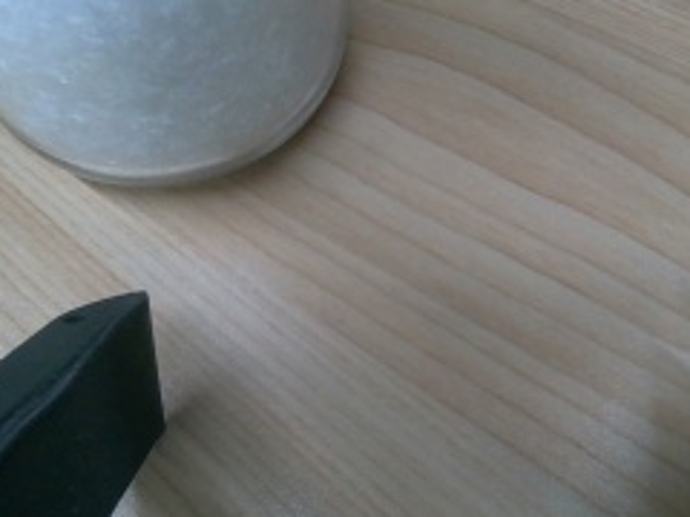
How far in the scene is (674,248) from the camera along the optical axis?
11.8cm

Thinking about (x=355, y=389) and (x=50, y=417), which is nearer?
(x=50, y=417)

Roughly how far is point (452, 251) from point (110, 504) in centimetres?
7.4

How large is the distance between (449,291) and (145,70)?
0.213ft

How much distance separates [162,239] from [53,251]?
0.070 ft

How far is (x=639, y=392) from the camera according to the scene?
10.5cm

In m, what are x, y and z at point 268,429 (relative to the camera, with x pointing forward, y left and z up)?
(0.107, 0.013, -0.029)

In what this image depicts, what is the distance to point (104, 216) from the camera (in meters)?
0.131

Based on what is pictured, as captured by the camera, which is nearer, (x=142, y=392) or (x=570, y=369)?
(x=142, y=392)

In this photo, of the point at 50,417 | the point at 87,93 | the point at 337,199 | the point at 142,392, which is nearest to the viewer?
the point at 50,417

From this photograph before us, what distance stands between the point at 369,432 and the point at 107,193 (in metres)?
0.074

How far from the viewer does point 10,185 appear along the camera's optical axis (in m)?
0.136

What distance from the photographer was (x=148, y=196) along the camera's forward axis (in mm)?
132

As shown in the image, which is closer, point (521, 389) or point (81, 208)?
point (521, 389)

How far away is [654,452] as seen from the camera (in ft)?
0.330

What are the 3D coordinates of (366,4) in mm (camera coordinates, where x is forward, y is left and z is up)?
(157, -6, 63)

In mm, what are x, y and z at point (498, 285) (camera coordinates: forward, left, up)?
(117, -29, -5)

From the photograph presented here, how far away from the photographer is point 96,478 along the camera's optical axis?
0.073m

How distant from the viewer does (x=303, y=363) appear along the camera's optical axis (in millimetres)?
112

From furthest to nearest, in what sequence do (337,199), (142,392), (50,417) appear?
(337,199) → (142,392) → (50,417)

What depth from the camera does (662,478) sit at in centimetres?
9.8

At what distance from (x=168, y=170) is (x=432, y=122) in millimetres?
57
